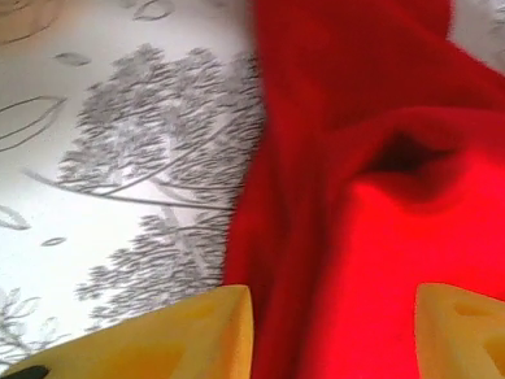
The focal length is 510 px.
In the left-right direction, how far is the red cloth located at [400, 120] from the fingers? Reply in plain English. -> I'd say 0.7 inches right.
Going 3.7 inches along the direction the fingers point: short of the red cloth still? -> nope
